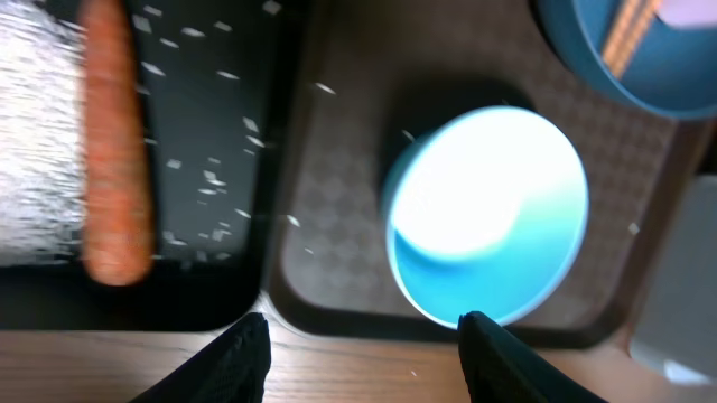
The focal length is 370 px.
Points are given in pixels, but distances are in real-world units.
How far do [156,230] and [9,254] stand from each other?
6.4 cm

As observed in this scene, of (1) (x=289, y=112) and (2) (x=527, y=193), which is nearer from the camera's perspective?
(1) (x=289, y=112)

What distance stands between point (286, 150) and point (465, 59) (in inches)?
4.66

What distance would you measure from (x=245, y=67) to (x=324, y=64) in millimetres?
40

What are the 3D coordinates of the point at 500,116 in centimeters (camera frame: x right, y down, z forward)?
(6.9, -4.3, 18.1)

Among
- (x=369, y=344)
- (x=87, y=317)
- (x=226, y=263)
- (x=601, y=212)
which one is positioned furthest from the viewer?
(x=601, y=212)

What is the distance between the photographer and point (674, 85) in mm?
233

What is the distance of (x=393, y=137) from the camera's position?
0.213 meters

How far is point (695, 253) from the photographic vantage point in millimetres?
286

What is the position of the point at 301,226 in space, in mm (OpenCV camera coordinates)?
(-34, 14, 209)

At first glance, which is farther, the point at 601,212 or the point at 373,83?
the point at 601,212

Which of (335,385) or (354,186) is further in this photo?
(335,385)

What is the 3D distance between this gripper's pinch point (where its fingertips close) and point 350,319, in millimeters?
142

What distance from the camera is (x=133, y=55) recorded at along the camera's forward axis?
0.164 m

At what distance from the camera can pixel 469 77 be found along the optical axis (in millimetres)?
218

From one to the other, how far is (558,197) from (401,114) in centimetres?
10.4

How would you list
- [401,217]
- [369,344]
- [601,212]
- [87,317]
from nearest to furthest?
[87,317] → [401,217] → [369,344] → [601,212]

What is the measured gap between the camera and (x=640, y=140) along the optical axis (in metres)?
0.268

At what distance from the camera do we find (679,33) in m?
0.245

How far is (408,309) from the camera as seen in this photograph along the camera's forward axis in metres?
0.244

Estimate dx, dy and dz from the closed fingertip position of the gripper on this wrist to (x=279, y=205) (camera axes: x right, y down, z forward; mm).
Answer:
(-44, -32, 105)

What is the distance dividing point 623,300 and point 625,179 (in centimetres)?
10.0

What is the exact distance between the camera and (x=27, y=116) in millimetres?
161

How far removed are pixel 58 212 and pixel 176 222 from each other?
0.052 meters

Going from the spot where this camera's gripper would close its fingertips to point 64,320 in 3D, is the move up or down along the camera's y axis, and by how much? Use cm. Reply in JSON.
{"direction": "down", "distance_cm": 1.9}

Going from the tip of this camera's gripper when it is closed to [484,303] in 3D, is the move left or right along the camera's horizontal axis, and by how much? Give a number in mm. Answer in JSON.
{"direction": "right", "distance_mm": 74}

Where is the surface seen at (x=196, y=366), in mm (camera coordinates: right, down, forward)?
(-30, 30, 66)
